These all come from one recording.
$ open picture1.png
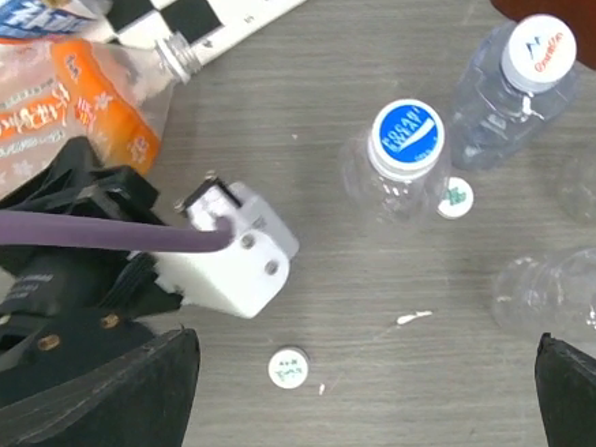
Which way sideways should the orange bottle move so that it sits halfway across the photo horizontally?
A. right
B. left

A

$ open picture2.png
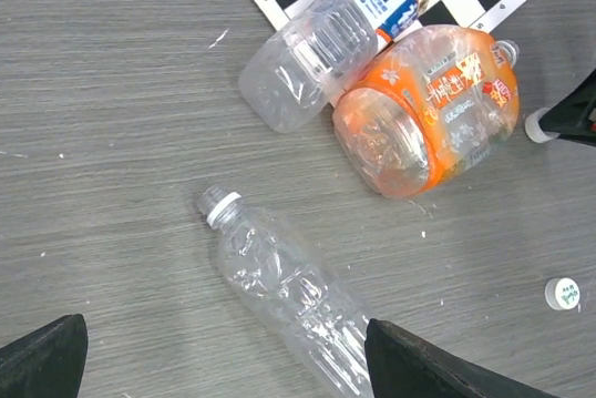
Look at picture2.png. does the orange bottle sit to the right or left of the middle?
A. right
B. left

A

